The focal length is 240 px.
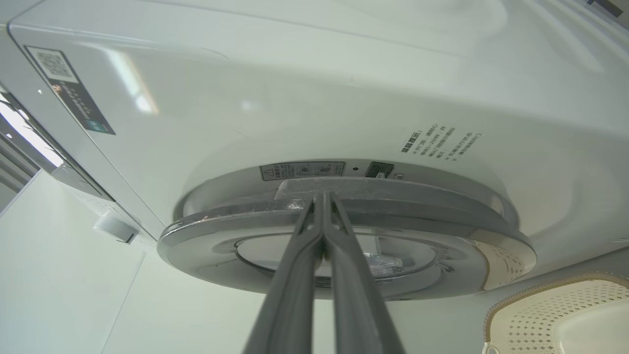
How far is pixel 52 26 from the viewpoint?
0.405 feet

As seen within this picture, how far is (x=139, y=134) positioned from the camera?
183 mm

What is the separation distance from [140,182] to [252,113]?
0.162 metres

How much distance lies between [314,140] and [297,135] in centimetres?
1.2

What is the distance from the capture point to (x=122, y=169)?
0.224 meters

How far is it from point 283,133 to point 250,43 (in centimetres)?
5.4

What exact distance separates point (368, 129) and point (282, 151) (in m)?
0.061

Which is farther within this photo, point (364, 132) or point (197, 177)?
point (197, 177)

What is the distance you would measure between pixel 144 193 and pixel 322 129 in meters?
0.212

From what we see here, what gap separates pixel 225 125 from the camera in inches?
6.30

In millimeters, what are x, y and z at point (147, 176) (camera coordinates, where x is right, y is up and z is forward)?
(-157, 16, 223)

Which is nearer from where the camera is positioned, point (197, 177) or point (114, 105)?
point (114, 105)

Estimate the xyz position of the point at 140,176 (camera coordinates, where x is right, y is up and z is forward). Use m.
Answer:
(-0.166, 0.016, 0.226)

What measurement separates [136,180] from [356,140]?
0.718 feet

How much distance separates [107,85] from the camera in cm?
14.8

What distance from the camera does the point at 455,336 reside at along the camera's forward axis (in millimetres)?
628

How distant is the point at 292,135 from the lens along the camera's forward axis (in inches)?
6.26

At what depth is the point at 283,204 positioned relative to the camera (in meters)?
0.159

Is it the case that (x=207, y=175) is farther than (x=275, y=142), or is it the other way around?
(x=207, y=175)

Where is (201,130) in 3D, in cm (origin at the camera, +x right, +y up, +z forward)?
(-7.9, 4.4, 16.7)

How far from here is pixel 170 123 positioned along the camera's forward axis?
0.549 feet
